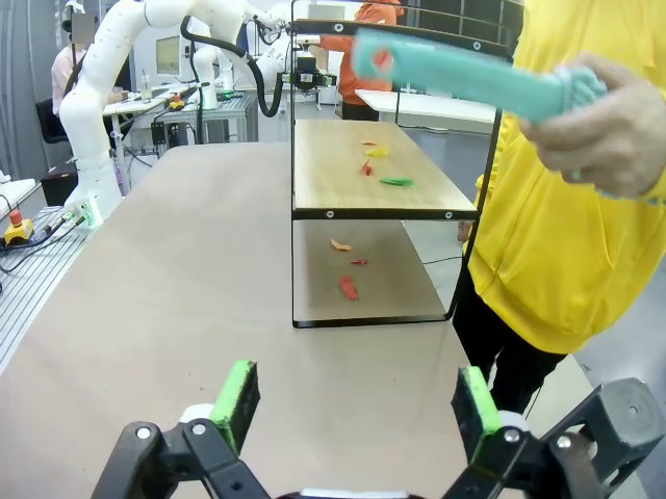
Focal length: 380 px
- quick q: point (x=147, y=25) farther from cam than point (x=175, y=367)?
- Yes
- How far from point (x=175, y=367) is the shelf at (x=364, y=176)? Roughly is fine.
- 31 centimetres
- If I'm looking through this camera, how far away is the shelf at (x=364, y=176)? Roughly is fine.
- 43 centimetres
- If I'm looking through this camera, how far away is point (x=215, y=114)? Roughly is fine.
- 197 centimetres
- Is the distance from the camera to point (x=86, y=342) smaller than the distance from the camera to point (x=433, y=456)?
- No
